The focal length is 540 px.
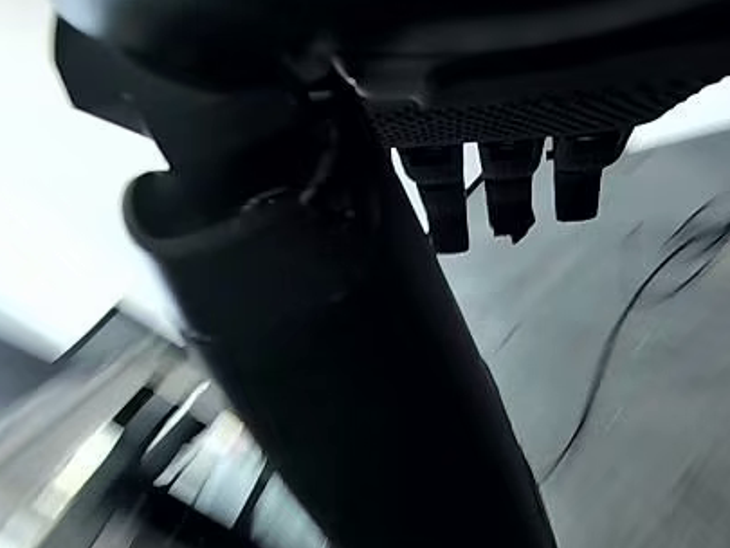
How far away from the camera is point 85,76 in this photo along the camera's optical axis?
0.071 m

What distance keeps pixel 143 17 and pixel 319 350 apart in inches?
1.49

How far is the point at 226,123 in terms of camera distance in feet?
0.199

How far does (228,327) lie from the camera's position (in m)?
0.066

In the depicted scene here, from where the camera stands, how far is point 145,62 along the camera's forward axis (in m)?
0.060

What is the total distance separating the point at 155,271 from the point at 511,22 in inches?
1.89

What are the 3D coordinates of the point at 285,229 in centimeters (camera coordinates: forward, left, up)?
(6.2, 0.8, 0.5)

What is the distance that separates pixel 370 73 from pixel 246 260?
0.025 m

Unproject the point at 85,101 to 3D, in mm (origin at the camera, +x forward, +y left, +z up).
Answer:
(77, 35, 22)

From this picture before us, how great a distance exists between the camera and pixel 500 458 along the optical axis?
0.266 feet

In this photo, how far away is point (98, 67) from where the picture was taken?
67 mm

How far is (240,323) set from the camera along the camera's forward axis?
0.066m

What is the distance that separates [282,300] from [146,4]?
32 mm

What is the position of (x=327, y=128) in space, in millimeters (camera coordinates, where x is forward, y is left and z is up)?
(62, 4, 16)

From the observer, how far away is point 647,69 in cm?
7.0

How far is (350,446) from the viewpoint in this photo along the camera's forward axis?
0.240ft

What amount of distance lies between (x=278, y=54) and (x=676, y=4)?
0.162 feet

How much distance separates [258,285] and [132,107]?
24mm
